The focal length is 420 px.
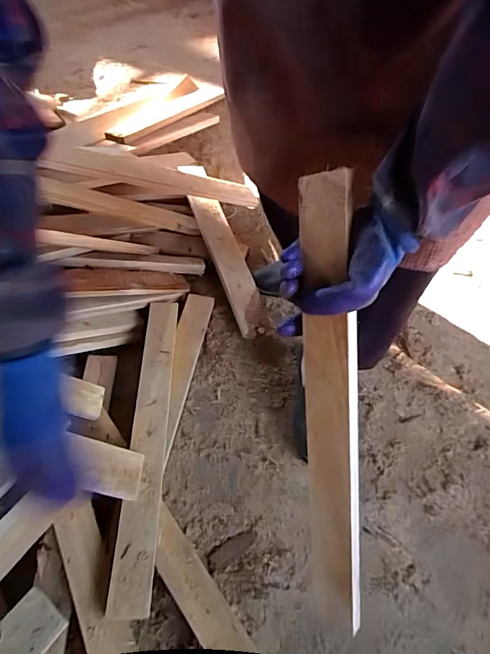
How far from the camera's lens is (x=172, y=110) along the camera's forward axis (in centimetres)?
141.7

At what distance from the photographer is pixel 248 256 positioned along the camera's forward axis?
3.210 ft

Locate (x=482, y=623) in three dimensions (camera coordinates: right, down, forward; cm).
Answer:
(33.0, 41.2, 58.8)

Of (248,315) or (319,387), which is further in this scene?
(248,315)

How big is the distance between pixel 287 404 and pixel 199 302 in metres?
0.28

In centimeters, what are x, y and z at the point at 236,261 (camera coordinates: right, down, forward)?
(-1.9, -14.3, 91.5)

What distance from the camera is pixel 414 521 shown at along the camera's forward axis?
657mm

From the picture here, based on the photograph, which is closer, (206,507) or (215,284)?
(206,507)

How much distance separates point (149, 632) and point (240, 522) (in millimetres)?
186

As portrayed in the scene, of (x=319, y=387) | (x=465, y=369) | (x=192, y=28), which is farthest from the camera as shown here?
(x=192, y=28)

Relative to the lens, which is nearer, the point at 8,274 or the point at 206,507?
the point at 8,274

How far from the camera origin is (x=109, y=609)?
0.54 metres

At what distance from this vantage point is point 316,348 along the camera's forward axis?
17.58 inches

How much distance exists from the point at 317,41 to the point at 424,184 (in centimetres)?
21.9

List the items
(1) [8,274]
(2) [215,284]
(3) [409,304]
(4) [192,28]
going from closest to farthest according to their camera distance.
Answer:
(1) [8,274], (3) [409,304], (2) [215,284], (4) [192,28]

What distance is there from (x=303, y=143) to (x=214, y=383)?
46.1cm

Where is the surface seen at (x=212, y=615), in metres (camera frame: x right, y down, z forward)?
(-0.044, 0.387, 0.568)

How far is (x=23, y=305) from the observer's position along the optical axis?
12.58 inches

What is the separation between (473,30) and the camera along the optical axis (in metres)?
0.29

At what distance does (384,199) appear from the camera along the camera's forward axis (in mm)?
371

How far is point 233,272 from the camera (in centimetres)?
89.7

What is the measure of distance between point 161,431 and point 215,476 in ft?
0.38

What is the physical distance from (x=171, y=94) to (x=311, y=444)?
135.9 centimetres
